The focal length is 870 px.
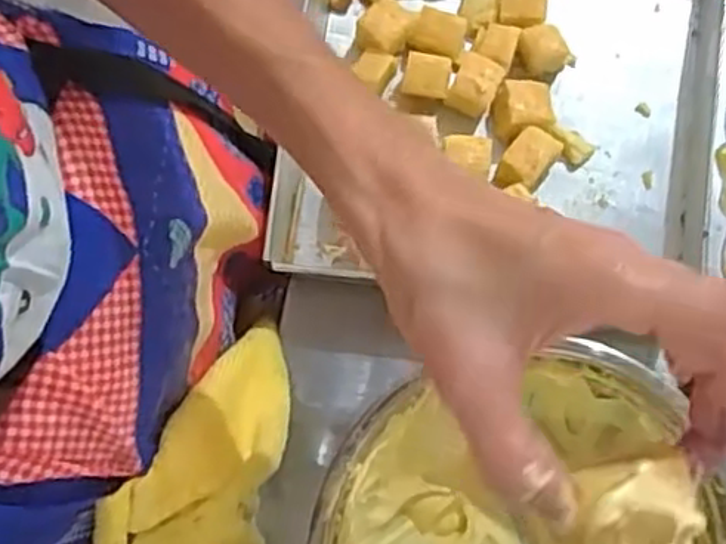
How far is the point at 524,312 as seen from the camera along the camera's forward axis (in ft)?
0.799

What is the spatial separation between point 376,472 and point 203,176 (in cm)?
16.7

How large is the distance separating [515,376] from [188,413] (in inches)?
8.81

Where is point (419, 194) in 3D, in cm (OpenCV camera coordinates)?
(1.7, -2.3, 26.1)

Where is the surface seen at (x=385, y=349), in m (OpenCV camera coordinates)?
(0.014, 0.044, 0.505)

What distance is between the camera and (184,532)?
0.398 m

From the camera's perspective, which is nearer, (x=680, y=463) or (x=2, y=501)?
(x=680, y=463)

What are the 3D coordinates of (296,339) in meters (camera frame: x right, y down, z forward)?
(-0.037, 0.039, 0.517)

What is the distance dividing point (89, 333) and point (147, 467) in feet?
0.242

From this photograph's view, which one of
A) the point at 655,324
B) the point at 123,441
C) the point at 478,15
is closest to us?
the point at 655,324

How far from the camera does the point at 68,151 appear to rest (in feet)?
1.149

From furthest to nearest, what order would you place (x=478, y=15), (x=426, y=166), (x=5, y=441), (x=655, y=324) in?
1. (x=478, y=15)
2. (x=5, y=441)
3. (x=426, y=166)
4. (x=655, y=324)

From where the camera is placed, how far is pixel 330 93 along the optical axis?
0.277 meters

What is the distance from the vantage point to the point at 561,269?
239mm

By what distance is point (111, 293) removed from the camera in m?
0.360

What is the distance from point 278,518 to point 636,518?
0.938 ft

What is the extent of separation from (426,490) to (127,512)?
14.9cm

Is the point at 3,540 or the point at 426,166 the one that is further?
the point at 3,540

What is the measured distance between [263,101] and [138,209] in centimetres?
10.8

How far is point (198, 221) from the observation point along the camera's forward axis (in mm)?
412

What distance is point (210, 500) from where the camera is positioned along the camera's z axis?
1.314ft

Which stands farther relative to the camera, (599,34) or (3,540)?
(599,34)

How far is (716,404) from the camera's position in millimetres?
246
